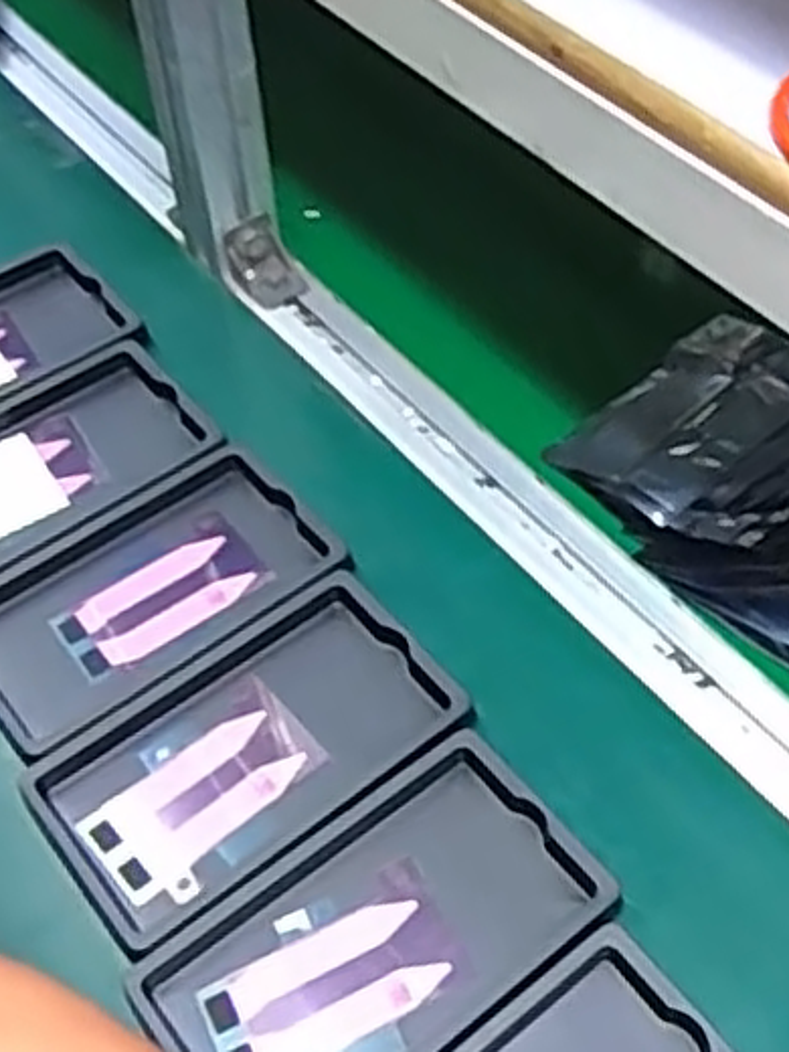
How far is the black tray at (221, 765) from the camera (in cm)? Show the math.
Edges: (71, 875), (410, 638)
Real size ~ 16.8 cm
Size in pixels = sqrt((410 - 71)**2 + (875 - 638)**2) = 414 px
Focal length ~ 1270 px
Depth = focal length * real size / size in pixels = 1270 * 16.8 / 414 = 51.5 cm
